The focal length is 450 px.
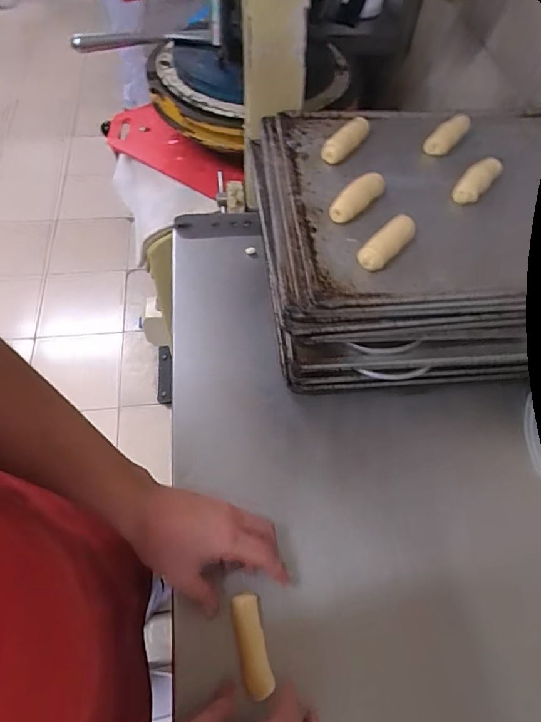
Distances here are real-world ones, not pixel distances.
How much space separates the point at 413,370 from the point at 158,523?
34.0 centimetres

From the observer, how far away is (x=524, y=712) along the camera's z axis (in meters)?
0.432

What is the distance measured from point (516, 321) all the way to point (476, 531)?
24.3cm

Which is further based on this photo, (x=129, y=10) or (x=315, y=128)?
(x=129, y=10)

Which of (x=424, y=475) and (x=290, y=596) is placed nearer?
(x=290, y=596)

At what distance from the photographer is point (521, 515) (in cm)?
52.4

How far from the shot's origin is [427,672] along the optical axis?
44.8cm

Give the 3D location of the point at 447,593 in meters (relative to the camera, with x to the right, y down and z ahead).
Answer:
(0.188, 0.247, 0.484)

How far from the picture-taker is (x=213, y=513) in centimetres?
41.1

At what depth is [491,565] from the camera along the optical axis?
0.500 metres

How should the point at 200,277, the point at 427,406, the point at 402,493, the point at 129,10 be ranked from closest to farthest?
the point at 402,493, the point at 427,406, the point at 200,277, the point at 129,10

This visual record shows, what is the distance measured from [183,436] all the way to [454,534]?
0.333 meters

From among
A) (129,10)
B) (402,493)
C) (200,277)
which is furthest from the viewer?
(129,10)

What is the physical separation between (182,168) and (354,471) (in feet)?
2.228

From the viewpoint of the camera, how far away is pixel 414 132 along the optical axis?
615mm

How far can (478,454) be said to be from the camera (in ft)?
1.843

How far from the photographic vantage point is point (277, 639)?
45.2cm

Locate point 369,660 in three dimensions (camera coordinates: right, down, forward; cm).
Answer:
(9.9, 29.8, 45.2)

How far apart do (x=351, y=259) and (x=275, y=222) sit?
108 millimetres

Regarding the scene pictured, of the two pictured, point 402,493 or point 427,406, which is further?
point 427,406

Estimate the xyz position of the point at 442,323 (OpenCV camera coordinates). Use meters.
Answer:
(0.189, -0.041, 0.501)

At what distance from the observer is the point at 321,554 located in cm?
49.6

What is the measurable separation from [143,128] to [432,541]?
938 mm
